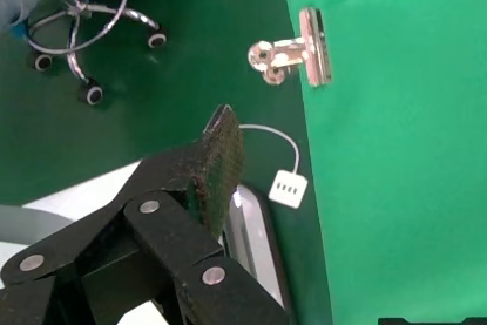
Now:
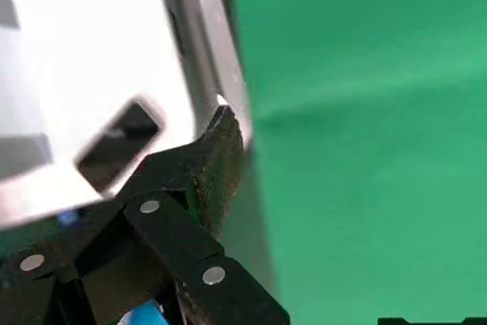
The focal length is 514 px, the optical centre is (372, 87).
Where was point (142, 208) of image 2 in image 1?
on the gripper
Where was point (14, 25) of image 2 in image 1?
hidden
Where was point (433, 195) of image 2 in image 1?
out of view
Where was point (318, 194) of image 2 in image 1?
out of view
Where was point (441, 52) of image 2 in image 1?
out of view
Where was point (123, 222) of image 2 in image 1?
on the gripper
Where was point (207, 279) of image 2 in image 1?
on the gripper
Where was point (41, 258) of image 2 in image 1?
on the gripper
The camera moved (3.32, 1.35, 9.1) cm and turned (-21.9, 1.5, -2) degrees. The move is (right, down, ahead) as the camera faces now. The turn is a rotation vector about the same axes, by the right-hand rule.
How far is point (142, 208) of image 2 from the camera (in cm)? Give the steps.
Match in image 1: it moves with the camera, so can't triangulate
Depth by eye ≈ 9.9 cm
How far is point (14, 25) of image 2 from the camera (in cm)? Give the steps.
Match in image 1: hidden, so can't triangulate
Depth by eye ≈ 83.0 cm
